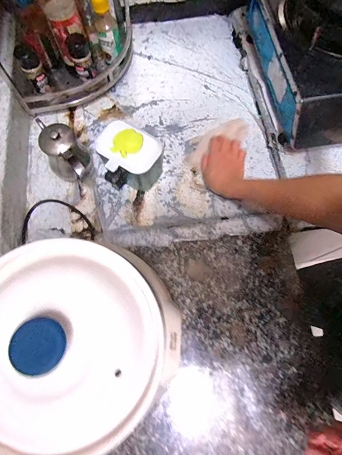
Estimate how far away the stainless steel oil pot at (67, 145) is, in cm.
52.0
